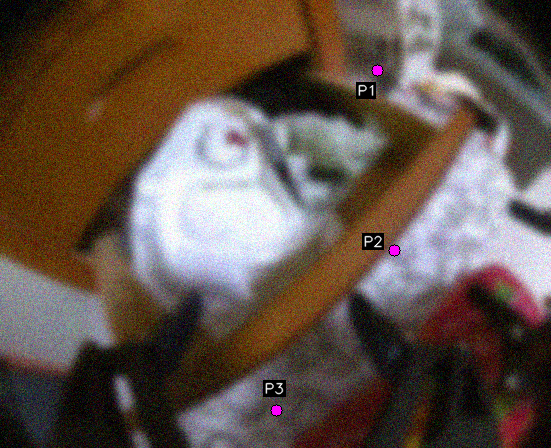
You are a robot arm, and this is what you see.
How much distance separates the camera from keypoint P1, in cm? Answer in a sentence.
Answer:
It's about 58.8 cm away.
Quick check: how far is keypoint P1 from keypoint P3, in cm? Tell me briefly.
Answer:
Approximately 112.4 cm.
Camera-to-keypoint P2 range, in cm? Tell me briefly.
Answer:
Maybe 34.2 cm.
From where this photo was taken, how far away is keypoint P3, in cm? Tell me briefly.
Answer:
28.3 cm or so.
